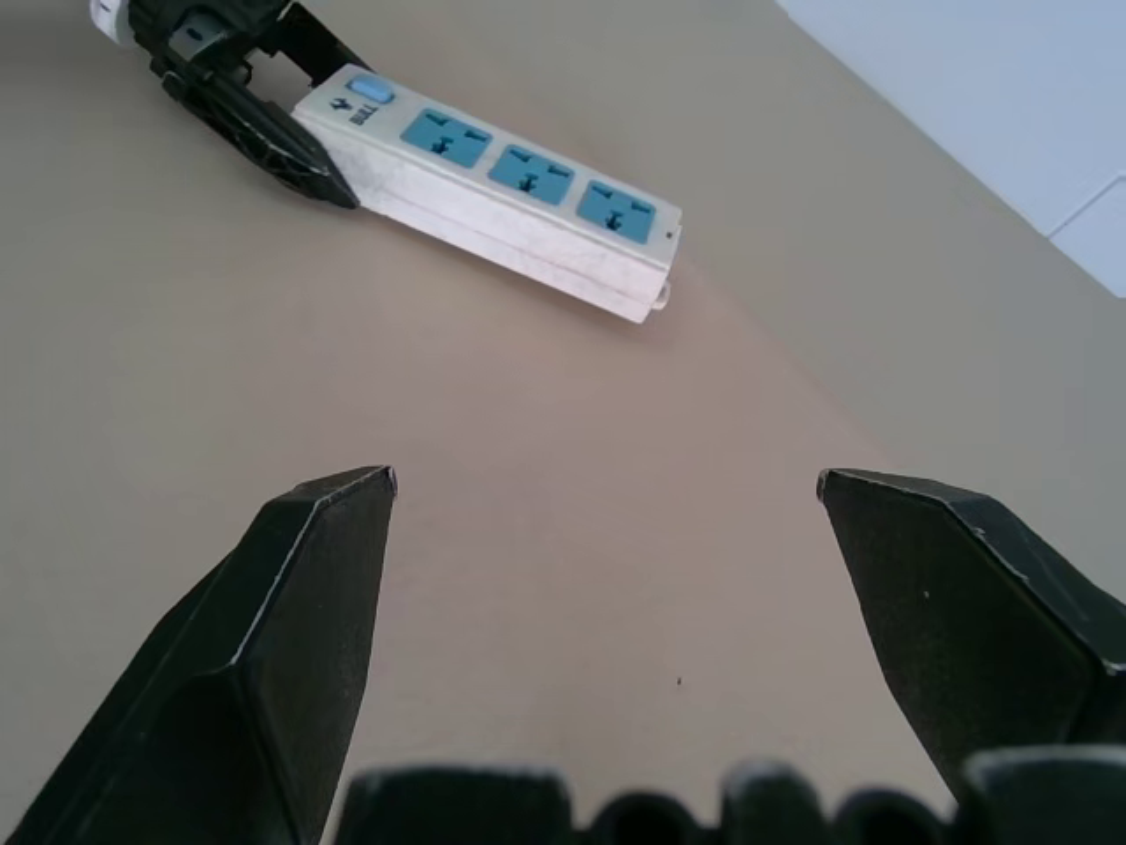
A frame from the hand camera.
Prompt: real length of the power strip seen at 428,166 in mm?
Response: 181 mm

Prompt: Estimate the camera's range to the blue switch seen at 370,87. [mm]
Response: 326 mm

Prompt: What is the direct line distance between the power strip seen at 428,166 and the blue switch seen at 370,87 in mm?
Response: 57 mm

